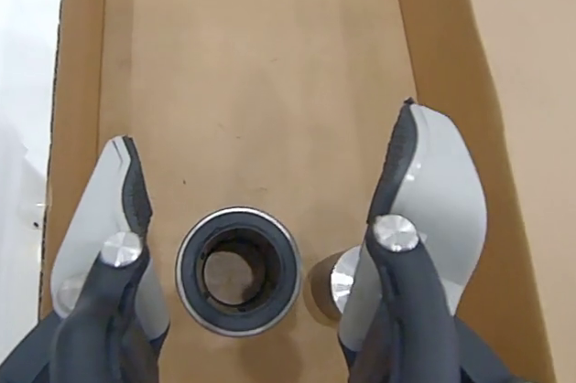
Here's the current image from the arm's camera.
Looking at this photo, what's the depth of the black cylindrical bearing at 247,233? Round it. 19 cm
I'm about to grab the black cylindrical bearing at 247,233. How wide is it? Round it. 5 cm
